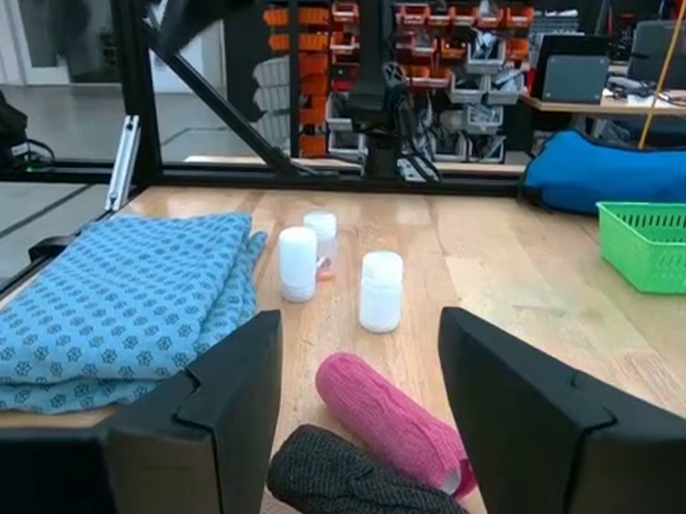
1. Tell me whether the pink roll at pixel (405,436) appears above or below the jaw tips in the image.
below
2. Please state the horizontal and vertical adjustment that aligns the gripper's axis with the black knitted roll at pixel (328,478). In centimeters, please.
0.3 centimeters left / 13.6 centimeters down
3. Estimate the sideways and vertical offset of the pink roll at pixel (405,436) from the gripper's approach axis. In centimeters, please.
3.7 centimeters right / 12.6 centimeters down
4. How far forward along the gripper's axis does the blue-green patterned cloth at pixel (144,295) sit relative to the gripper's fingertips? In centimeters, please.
22.3 centimeters
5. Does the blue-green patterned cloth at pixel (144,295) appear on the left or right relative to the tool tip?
left
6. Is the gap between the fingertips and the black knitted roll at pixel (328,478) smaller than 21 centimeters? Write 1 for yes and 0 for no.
1
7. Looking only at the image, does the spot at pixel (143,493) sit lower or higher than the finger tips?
lower
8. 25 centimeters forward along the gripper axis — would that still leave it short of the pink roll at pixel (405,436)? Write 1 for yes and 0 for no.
0
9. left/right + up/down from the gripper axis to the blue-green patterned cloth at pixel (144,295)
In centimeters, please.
13.4 centimeters left / 10.5 centimeters down
